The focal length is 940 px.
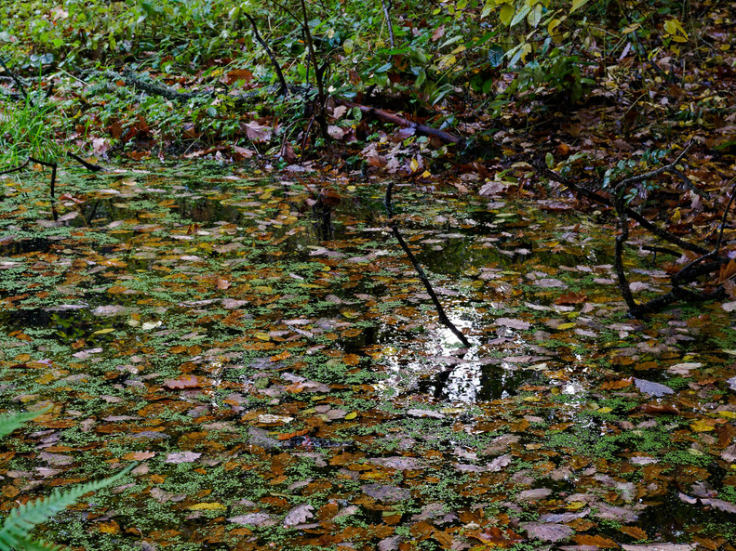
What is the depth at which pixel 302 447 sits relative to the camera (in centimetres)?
333

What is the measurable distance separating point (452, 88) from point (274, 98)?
59.6 inches

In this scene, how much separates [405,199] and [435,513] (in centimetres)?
398

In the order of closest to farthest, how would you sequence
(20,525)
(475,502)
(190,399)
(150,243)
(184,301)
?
(20,525) < (475,502) < (190,399) < (184,301) < (150,243)

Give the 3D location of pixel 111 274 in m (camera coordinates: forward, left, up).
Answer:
(5.17, 1.34, 0.00)

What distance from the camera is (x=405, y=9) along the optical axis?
29.6 ft

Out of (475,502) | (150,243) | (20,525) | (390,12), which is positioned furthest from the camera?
(390,12)

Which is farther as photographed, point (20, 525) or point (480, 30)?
point (480, 30)

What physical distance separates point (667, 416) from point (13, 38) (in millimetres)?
8219

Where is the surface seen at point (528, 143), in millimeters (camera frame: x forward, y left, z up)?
(7259, -1250, 1025)

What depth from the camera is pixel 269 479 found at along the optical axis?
3.12m

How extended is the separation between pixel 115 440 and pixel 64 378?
2.00ft

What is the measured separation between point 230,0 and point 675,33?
451 centimetres

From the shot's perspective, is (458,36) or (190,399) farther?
(458,36)

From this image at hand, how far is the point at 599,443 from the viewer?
10.8 feet

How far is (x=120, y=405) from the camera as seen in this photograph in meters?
3.65

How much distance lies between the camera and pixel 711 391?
368cm

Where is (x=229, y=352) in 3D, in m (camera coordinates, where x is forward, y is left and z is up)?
(4.13, 0.58, -0.33)

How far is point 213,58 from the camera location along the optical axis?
9223 millimetres

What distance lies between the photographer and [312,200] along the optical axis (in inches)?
261

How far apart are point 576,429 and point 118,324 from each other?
2192 millimetres

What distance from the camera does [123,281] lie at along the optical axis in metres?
5.06
